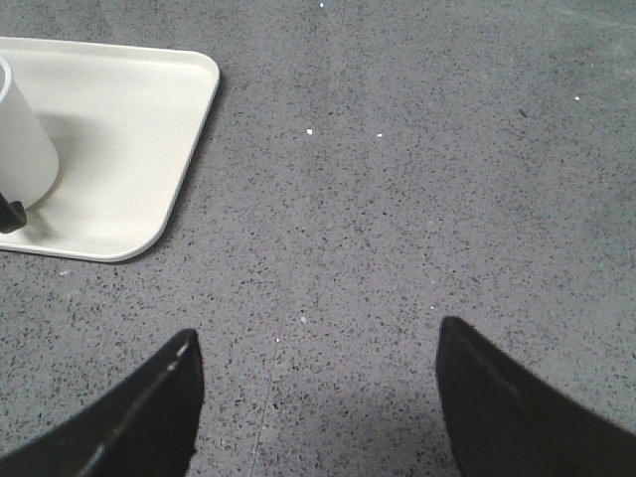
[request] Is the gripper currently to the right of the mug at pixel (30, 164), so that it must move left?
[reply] Yes.
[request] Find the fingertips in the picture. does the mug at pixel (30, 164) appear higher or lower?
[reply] Higher.
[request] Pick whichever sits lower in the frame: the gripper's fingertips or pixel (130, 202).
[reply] The gripper's fingertips.
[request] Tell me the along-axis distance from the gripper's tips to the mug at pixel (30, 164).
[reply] Approximately 24.5 centimetres.
